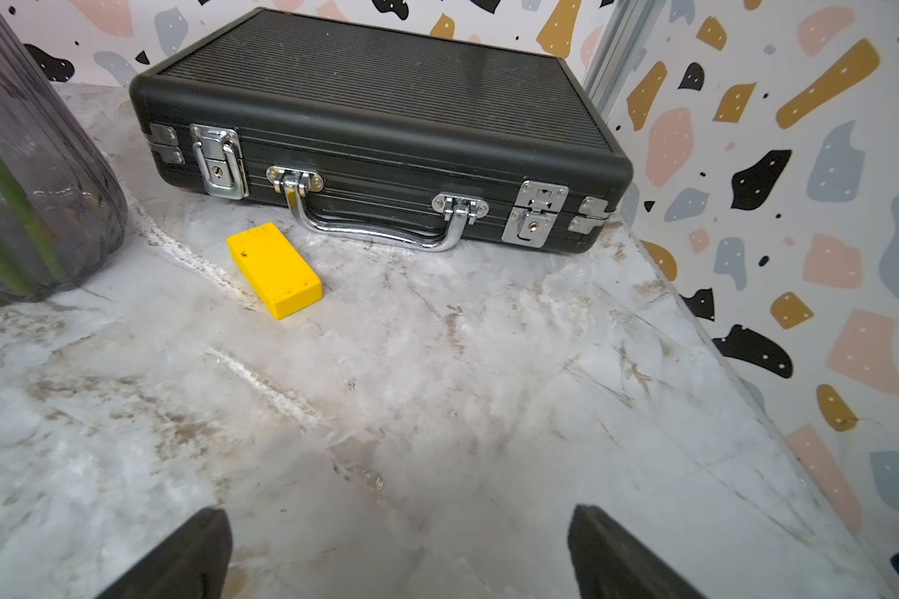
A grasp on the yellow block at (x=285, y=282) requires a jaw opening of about 31 millimetres.
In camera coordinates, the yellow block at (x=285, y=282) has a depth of 200 millimetres.
